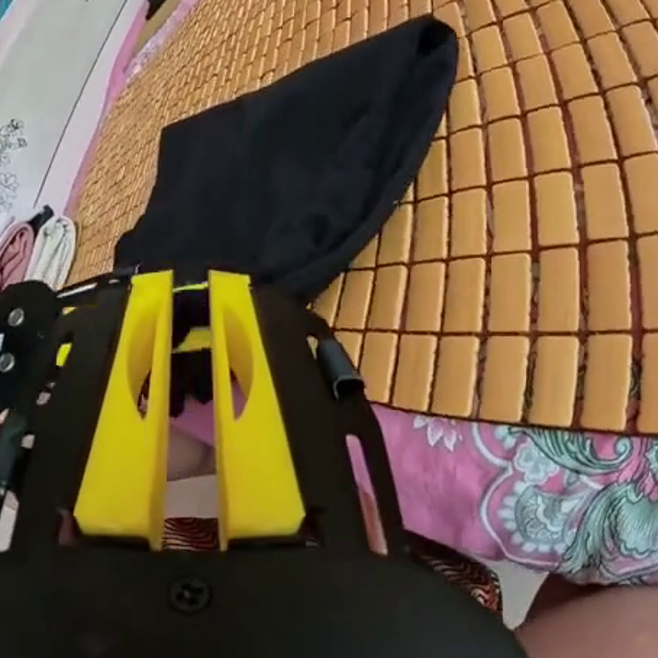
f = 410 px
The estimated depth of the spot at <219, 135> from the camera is four hundred fifteen millimetres.
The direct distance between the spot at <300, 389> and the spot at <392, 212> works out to one hundred eighty-six millimetres.
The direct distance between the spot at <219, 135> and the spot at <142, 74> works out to seven hundred thirteen millimetres.
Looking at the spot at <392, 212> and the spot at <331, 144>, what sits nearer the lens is the spot at <392, 212>.
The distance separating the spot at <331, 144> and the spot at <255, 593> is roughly three hundred one millimetres.
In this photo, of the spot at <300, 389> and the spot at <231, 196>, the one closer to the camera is the spot at <300, 389>.
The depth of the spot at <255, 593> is forty-nine millimetres.
